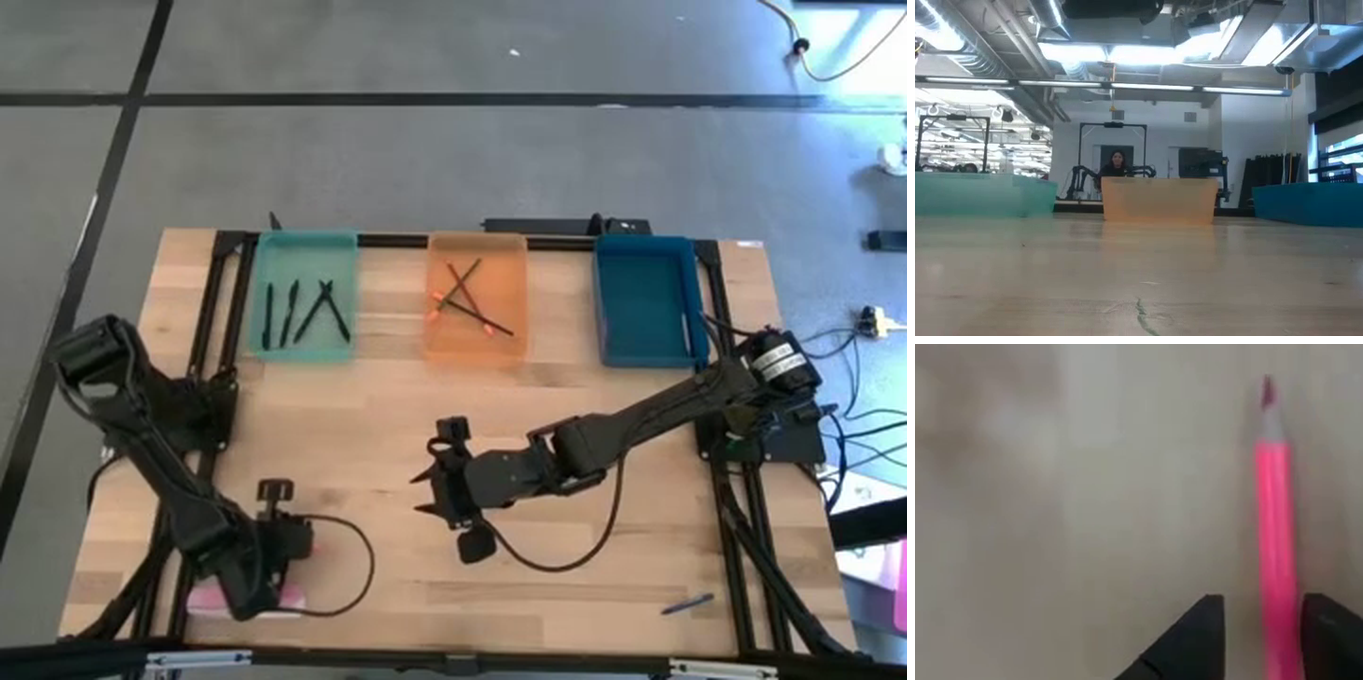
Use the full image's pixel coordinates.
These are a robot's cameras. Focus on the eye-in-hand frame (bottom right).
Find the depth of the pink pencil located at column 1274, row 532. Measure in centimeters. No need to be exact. 11
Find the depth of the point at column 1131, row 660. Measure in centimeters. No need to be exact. 12
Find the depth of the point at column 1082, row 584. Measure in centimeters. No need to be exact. 12
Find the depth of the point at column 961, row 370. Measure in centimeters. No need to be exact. 13
